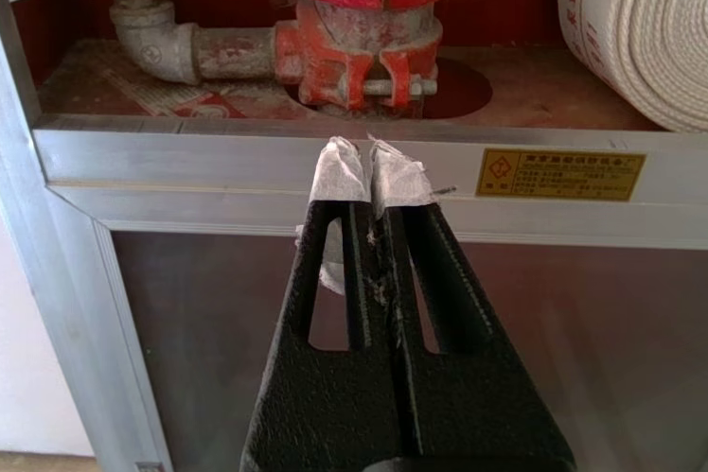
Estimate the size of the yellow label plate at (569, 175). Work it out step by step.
Physical size: about 9.4 cm
Edge pixels: (480, 172), (637, 178)
Size in pixels = sqrt((637 - 480)^2 + (178 - 172)^2) = 157 px
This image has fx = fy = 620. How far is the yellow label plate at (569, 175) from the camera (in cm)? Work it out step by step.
Distance = focal length * physical size / size in pixels = 620 * 9.4 / 157 = 37.1 cm
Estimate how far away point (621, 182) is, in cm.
37.0
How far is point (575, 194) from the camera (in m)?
0.375
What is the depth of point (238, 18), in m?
0.491
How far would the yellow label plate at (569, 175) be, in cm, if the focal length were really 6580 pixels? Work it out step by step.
Distance = focal length * physical size / size in pixels = 6580 * 9.4 / 157 = 394.0 cm
